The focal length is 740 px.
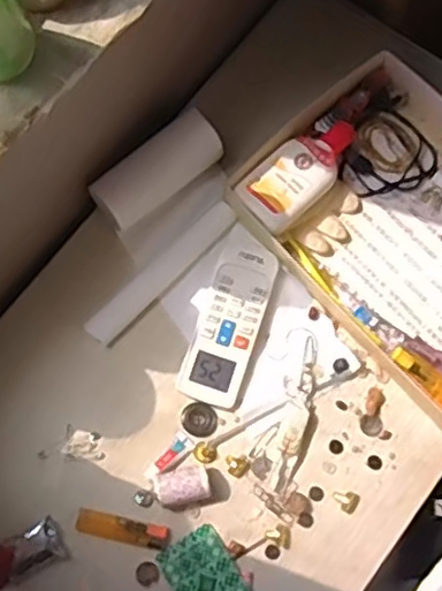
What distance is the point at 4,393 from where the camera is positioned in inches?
25.38

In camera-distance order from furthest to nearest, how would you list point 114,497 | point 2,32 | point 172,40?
point 172,40, point 114,497, point 2,32

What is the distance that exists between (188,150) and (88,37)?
167mm

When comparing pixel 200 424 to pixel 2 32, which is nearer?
pixel 2 32

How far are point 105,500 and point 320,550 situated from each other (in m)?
0.19

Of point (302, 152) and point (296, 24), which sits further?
point (296, 24)

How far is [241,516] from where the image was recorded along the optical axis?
0.64m

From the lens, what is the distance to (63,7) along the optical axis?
540 mm

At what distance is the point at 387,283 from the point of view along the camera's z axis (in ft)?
2.28

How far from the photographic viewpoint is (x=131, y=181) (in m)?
0.67

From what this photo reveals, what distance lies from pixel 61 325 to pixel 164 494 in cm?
17.5

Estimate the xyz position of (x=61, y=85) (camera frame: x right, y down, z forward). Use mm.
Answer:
(-114, -150, 522)

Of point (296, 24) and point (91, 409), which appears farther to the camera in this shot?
point (296, 24)

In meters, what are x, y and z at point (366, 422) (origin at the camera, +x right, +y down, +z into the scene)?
(0.128, 0.112, 0.664)

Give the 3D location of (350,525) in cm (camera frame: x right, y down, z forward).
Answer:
(10.9, 19.5, 63.8)

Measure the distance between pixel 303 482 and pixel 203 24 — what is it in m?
0.46

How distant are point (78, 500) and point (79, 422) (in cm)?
6.7

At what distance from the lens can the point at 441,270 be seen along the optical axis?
701 mm

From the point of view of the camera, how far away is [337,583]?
2.056 feet

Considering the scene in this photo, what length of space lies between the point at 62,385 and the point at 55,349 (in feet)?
0.11

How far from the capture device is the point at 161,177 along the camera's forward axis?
26.43 inches

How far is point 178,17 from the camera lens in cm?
74.1

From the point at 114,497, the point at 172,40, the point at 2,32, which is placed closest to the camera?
the point at 2,32
